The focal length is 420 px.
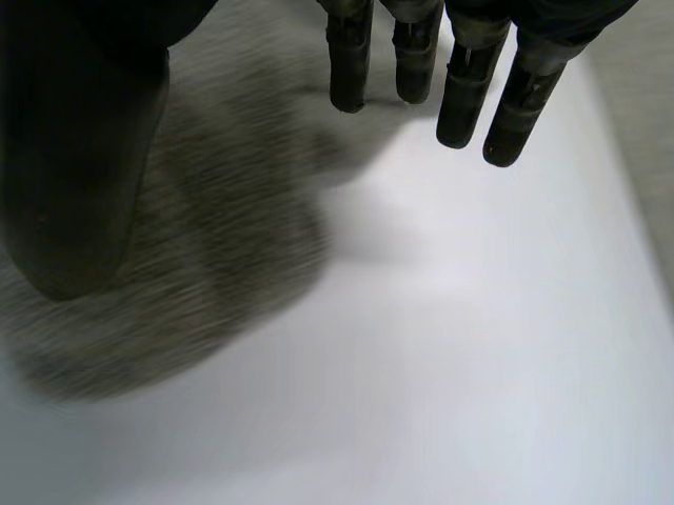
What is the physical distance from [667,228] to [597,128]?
18.3 centimetres

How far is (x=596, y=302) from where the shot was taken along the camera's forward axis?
487mm

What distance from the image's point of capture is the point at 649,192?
2.021 ft

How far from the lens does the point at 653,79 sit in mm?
620

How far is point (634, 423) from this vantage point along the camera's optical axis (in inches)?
17.72

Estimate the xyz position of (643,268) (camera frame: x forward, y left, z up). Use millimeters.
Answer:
(588, -445, -28)

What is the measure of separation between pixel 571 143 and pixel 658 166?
0.15 meters

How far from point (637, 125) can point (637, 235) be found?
17.2cm

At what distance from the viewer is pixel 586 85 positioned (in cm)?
67.8

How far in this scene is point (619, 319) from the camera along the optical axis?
1.655 feet

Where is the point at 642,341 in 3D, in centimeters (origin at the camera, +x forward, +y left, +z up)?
(51.8, -39.1, -11.7)

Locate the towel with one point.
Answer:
[210, 230]

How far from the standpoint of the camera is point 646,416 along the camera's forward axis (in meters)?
0.47

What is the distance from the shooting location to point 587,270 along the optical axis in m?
0.50

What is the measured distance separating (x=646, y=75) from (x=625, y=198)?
0.629ft
